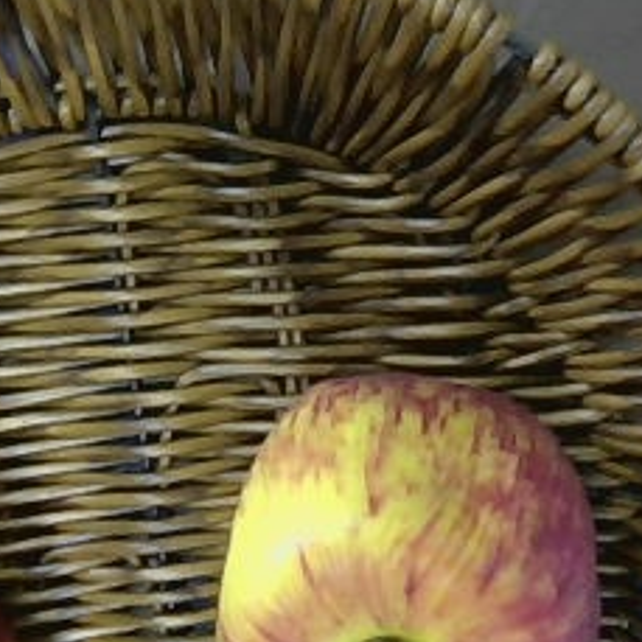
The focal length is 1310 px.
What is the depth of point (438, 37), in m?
0.221
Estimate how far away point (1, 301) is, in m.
0.262
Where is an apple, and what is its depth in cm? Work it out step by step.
Position in the image: (405, 609)
Endpoints: (221, 581), (595, 639)
Size in pixels = √((595 - 221)² + (639 - 581)²) = 378 px
Physical size ≈ 6.4 cm
Depth = focal length × physical size / size in pixels = 1310 × 6.4 / 378 = 22.2 cm
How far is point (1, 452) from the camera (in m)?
0.268
